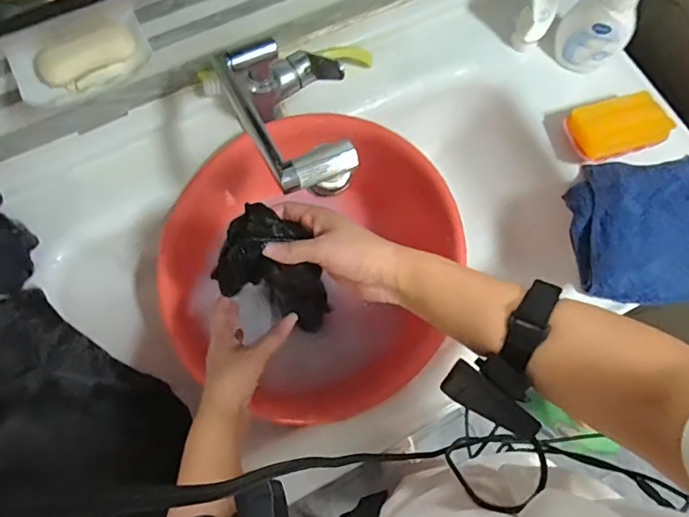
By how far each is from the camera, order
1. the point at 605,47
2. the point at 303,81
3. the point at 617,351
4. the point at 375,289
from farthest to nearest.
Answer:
the point at 605,47, the point at 303,81, the point at 375,289, the point at 617,351

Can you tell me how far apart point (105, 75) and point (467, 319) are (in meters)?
0.42

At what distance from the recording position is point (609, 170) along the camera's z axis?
0.66 metres

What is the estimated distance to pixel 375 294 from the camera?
44.2 centimetres

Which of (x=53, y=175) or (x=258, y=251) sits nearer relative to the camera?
(x=258, y=251)

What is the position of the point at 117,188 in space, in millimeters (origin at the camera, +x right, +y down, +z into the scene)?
(-319, -99, 711)

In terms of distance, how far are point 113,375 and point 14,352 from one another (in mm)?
105

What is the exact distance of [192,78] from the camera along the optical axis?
2.105 feet

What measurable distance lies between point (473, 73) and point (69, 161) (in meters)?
0.58

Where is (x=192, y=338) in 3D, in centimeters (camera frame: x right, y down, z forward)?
(-18.9, 9.9, 62.9)

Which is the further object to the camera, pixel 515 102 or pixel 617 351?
pixel 515 102

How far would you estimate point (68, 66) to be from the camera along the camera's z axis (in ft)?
1.66

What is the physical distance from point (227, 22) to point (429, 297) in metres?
0.41

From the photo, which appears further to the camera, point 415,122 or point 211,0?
point 415,122

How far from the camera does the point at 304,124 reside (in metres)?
0.64

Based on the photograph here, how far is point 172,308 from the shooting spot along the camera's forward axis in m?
0.63

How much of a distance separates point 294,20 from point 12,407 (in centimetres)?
55.1

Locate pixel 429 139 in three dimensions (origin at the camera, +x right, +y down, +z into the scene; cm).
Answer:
(13.1, -18.5, 79.8)

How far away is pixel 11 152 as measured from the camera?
23.78 inches

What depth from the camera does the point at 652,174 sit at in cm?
66.0

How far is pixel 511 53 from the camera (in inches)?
29.31

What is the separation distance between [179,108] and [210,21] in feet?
0.42

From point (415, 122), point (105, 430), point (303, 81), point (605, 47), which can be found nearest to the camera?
point (105, 430)
